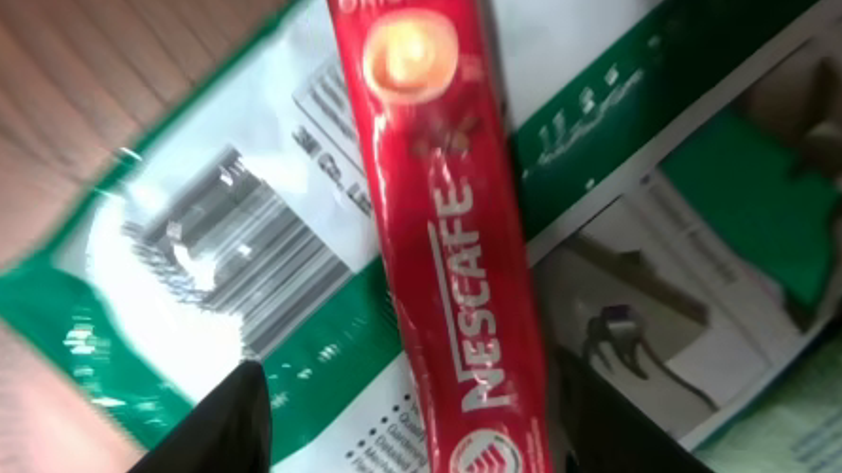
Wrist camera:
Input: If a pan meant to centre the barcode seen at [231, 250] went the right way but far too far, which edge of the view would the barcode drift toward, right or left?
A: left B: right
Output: B
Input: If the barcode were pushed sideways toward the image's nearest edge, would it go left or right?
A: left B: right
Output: A
